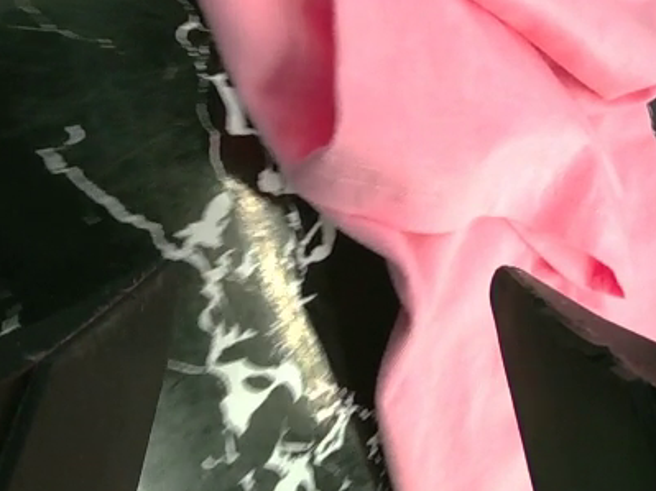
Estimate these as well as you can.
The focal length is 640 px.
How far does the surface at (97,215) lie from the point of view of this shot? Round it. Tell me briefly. That's 16 cm.
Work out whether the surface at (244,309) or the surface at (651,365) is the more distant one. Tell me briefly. The more distant is the surface at (244,309).
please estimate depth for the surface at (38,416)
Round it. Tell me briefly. It's about 9 cm away.
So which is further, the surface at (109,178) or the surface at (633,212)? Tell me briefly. I think the surface at (633,212).
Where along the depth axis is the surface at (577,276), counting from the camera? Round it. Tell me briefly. It's 27 cm away.
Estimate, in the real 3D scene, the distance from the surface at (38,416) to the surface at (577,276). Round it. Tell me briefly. Somewhere around 23 cm.
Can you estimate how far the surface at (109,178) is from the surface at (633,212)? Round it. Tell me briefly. 25 cm
